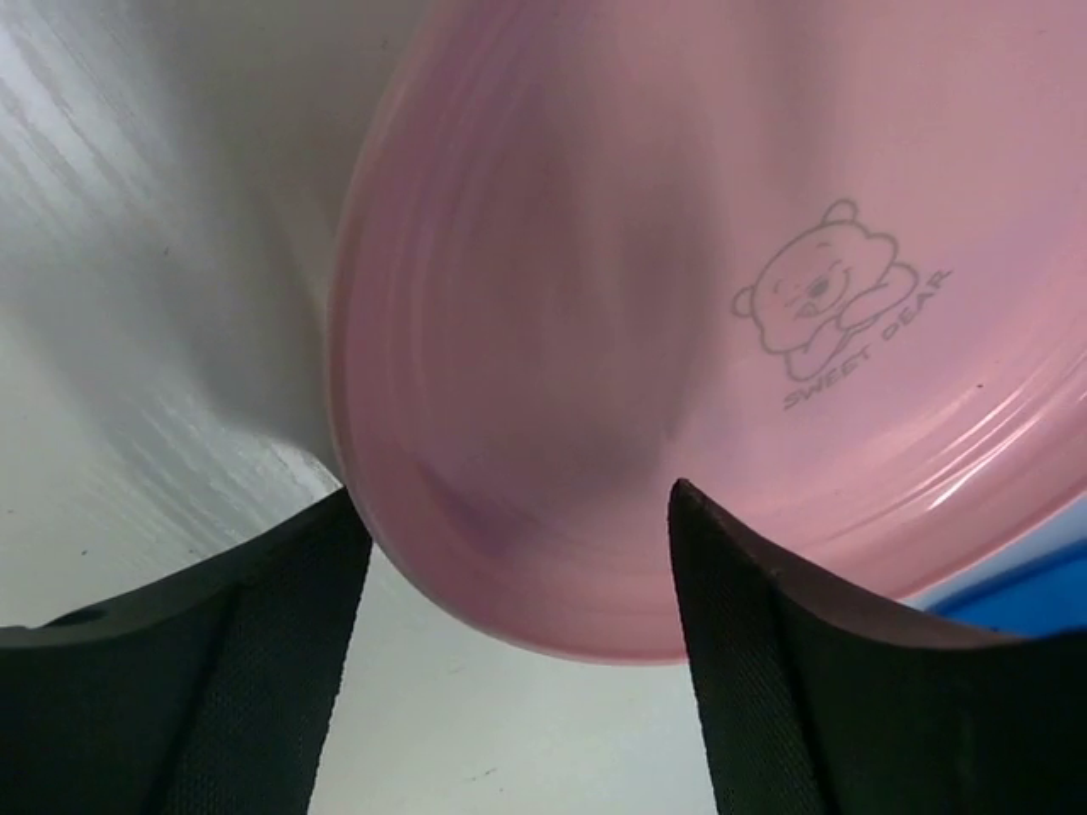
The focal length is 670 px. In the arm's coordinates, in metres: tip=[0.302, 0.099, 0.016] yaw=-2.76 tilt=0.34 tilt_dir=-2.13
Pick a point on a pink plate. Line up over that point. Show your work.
Pink plate: pixel (749, 247)
Where the gripper would land: (516, 488)
Offset right in the image: about 0.044 m
Offset up in the image: about 0.056 m
Image right, in the arm's axes = (cos(yaw), sin(yaw)) = (cos(-2.76), sin(-2.76)) = (-0.928, -0.372)
Image up, in the arm's axes = (-sin(yaw), cos(yaw)) = (0.372, -0.928)
Move = offset right * image right + offset up * image up = 0.044 * (-0.928, -0.372) + 0.056 * (0.372, -0.928) = (-0.020, -0.068) m
New position = tip + move = (0.302, 0.099) + (-0.020, -0.068) = (0.282, 0.031) m
Length of the move = sqrt((-0.020)^2 + (-0.068)^2) = 0.071 m
Already lined up (within 0.02 m)? 0.071 >= 0.02, so no
